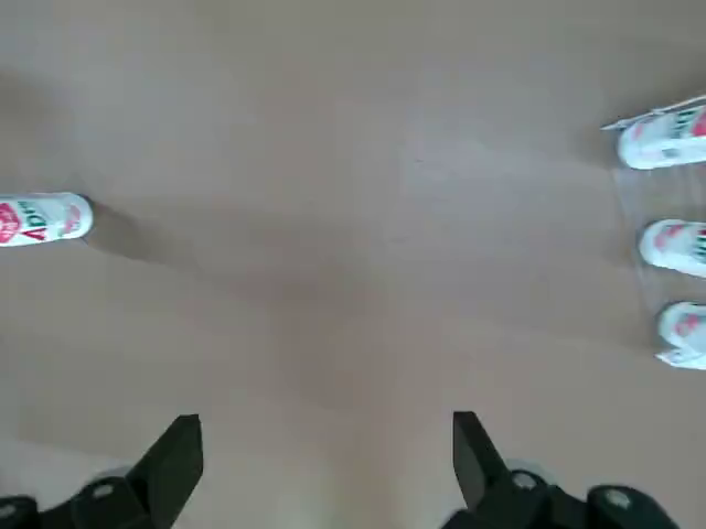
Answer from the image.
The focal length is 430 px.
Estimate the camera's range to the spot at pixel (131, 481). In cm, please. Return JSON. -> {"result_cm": 10.4}
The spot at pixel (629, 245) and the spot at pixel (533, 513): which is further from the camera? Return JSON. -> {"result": "spot at pixel (629, 245)"}
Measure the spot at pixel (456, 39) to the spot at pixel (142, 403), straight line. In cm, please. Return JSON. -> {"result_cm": 70.6}
